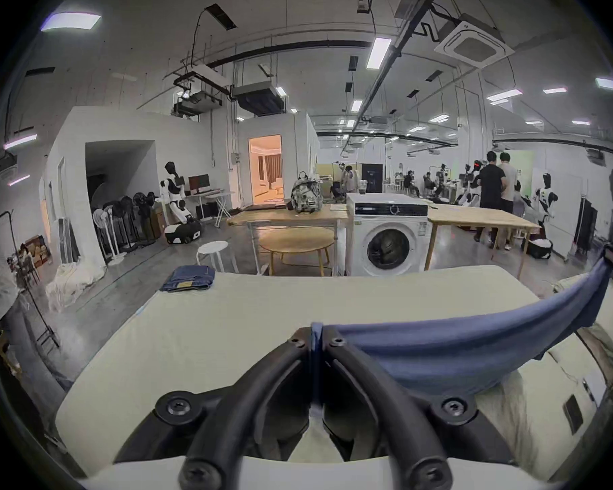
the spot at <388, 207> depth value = 1.3m.
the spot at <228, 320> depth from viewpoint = 0.6m.
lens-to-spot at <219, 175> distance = 5.4m.
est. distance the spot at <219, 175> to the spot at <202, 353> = 6.0m.
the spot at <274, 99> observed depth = 4.4m.
